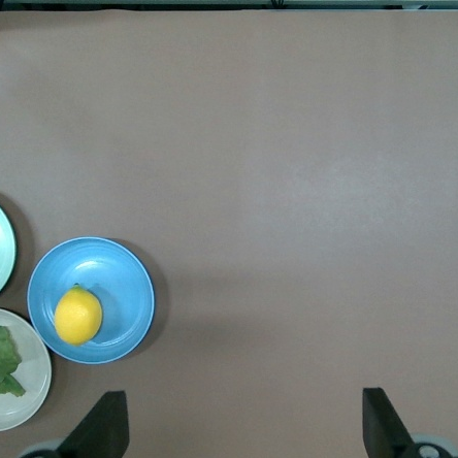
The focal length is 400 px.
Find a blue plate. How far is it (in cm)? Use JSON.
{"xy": [97, 263], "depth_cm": 63.1}
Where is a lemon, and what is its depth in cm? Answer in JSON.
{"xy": [78, 312], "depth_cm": 58.2}
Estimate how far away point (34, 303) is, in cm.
61.9
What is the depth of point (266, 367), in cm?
63.5
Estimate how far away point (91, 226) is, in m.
0.635
